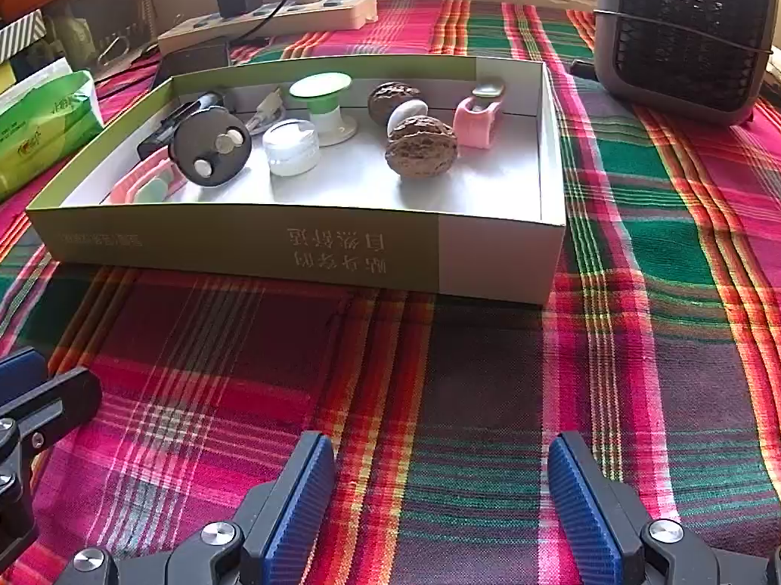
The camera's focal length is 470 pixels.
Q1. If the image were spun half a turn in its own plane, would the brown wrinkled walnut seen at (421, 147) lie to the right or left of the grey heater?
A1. right

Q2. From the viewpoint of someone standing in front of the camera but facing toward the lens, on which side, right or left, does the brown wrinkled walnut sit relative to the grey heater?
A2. right

